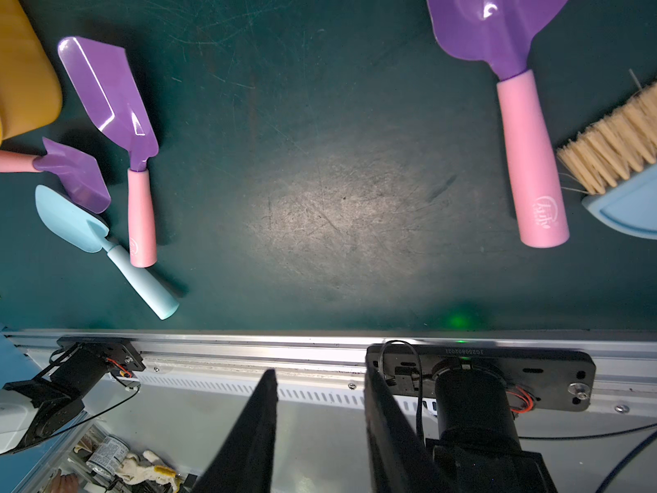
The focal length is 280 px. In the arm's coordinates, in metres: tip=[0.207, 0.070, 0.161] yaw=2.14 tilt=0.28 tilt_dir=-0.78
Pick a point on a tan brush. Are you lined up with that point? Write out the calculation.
Tan brush: at (633, 130)
Going straight down, the gripper lands at: (368, 199)
Gap right in the picture ≈ 0.144 m
Gap up in the picture ≈ 0.060 m
Picture right, in the arm's axes = (cos(yaw), sin(yaw)) = (cos(2.14), sin(2.14)) = (-0.539, 0.842)
Picture up, in the arm's axes = (-sin(yaw), cos(yaw)) = (-0.842, -0.539)
Move = gap right · picture right + gap up · picture up = 0.144 · (-0.539, 0.842) + 0.060 · (-0.842, -0.539) = (-0.128, 0.089) m
Target = tip + move = (0.207, 0.070) + (-0.128, 0.089) = (0.079, 0.159) m
Length of the move = √((-0.128)² + 0.089²) = 0.156 m
Lined up (within 0.02 m)? 0.156 ≥ 0.02, so no
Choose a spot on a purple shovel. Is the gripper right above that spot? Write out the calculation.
Purple shovel: at (94, 62)
Going straight down, the gripper lands at: (368, 199)
Gap right in the picture ≈ -0.223 m
Gap up in the picture ≈ 0.091 m
Picture right, in the arm's axes = (cos(yaw), sin(yaw)) = (cos(2.14), sin(2.14)) = (-0.539, 0.842)
Picture up, in the arm's axes = (-sin(yaw), cos(yaw)) = (-0.842, -0.539)
Move = gap right · picture right + gap up · picture up = -0.223 · (-0.539, 0.842) + 0.091 · (-0.842, -0.539) = (0.044, -0.237) m
Target = tip + move = (0.207, 0.070) + (0.044, -0.237) = (0.251, -0.167) m
Length of the move = √(0.044² + (-0.237)²) = 0.241 m
Lined up (within 0.02 m)? 0.241 ≥ 0.02, so no
